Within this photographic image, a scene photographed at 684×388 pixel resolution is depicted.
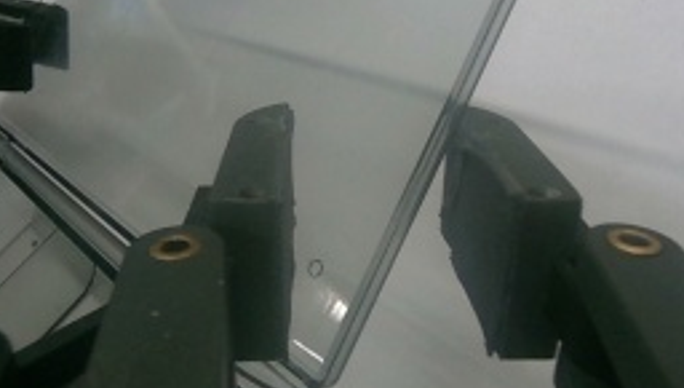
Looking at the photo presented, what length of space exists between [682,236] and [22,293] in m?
0.202

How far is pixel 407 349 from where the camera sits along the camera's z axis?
5.45 inches

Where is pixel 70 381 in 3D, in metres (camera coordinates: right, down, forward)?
(-0.030, 0.020, 0.063)

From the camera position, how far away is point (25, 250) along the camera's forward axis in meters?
0.217

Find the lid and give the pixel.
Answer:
[297, 12]

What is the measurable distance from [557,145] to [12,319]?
18.3cm

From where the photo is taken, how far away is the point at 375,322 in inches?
5.75

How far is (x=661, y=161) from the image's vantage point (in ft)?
0.470

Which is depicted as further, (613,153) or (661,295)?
(613,153)

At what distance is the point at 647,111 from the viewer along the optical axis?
0.153m

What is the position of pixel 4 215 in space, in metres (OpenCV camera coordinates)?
(-0.128, 0.008, 0.217)

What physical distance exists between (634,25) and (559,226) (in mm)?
129

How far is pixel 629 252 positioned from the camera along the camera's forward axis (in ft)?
0.224

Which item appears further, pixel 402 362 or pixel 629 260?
pixel 402 362

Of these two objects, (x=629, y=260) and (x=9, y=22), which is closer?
(x=629, y=260)

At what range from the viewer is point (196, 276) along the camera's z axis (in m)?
0.064

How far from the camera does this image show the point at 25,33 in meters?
0.184

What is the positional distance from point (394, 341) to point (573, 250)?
75 mm
